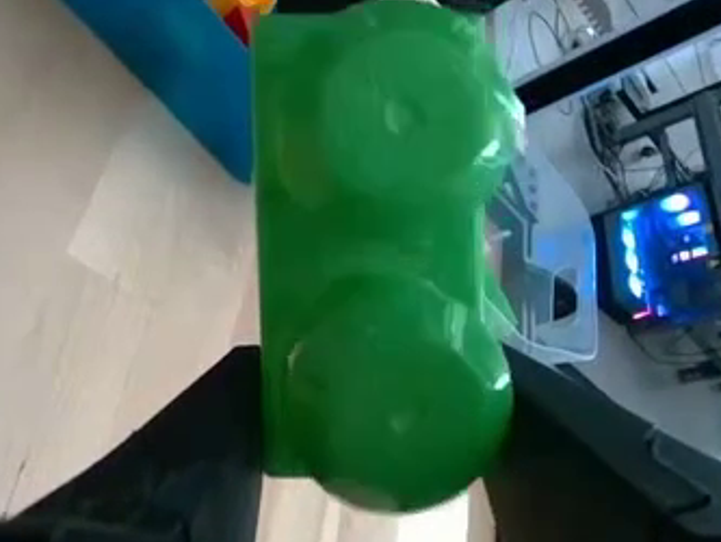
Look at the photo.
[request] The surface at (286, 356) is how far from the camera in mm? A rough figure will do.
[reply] 91 millimeters
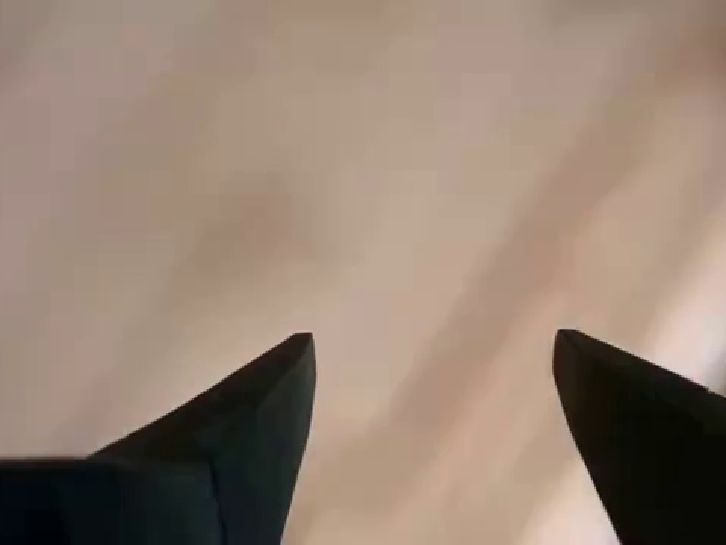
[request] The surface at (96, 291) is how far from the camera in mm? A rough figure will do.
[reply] 231 millimeters
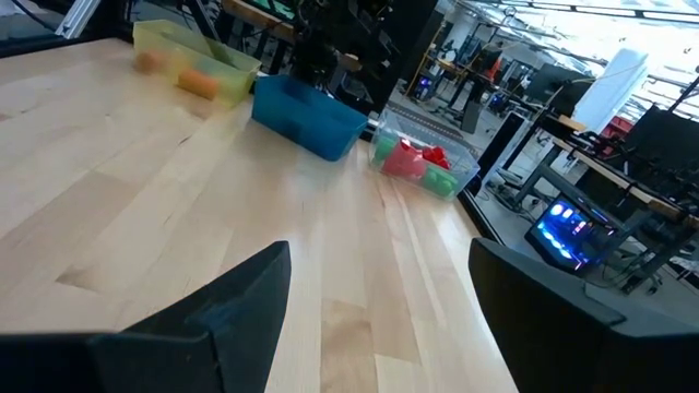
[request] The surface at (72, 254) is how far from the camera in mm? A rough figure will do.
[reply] 250 millimeters
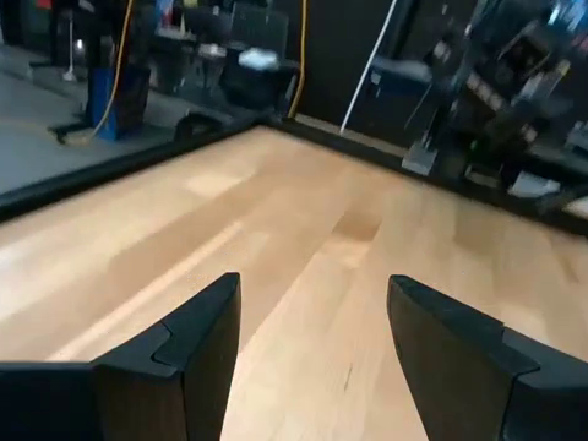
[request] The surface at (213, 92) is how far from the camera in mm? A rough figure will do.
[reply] 3684 millimeters
